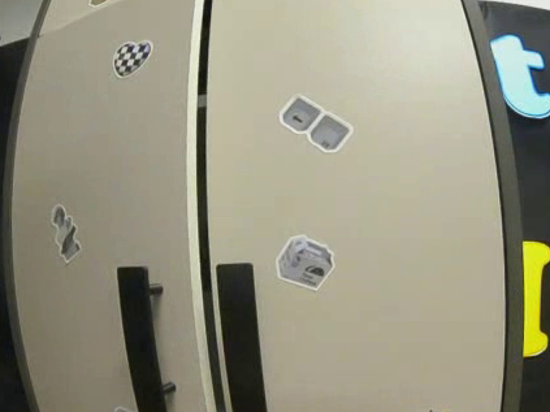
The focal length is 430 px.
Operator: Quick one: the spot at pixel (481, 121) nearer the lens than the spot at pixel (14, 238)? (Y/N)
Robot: Y.
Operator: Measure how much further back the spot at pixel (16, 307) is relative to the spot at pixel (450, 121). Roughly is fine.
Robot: Approximately 6 cm.
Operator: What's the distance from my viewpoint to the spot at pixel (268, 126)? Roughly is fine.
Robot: Approximately 34 cm.
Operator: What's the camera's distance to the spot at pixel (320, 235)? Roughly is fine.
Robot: Approximately 32 cm.
